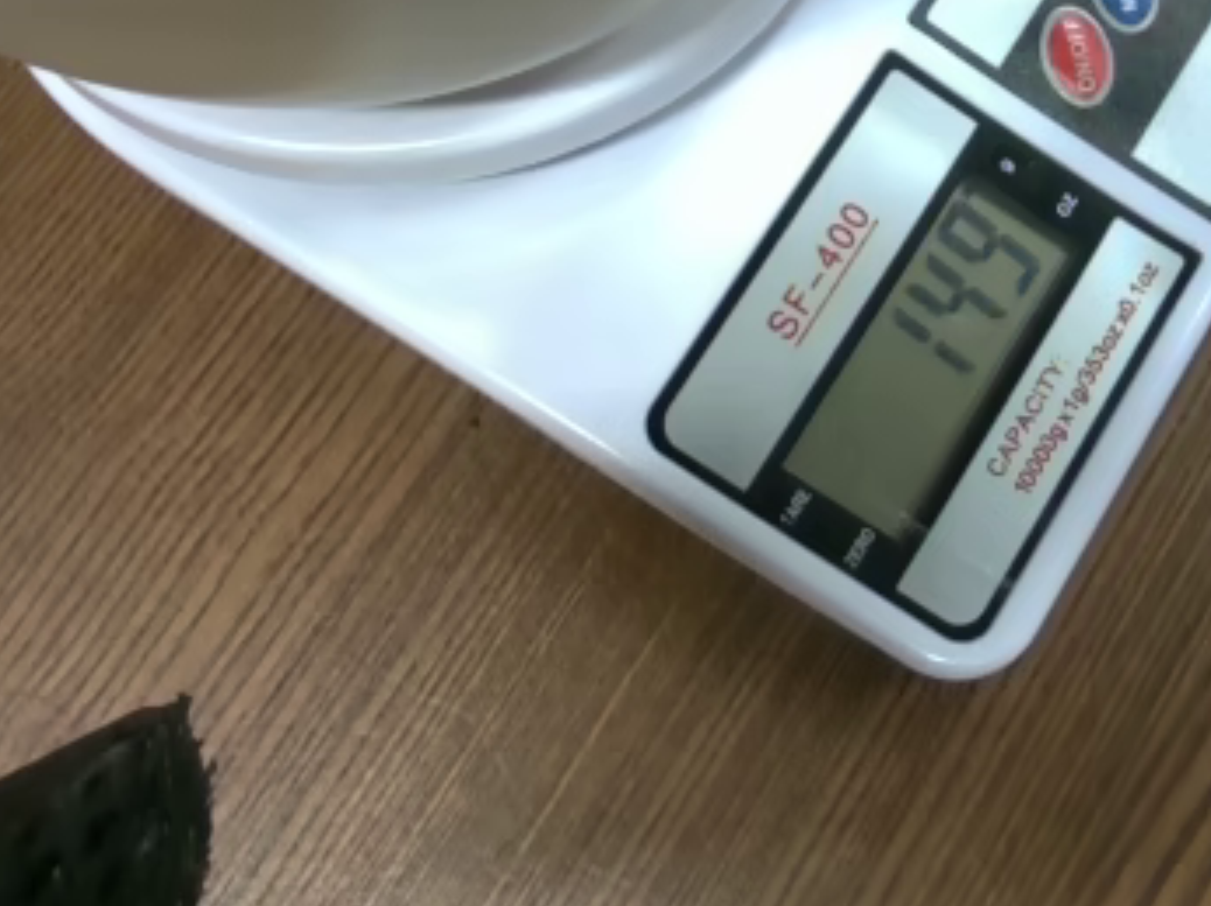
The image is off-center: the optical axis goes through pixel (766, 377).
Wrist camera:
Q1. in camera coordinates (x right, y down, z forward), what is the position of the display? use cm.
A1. (2.9, -1.1, 16.4)

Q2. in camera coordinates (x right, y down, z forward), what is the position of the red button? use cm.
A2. (4.7, -5.0, 17.1)

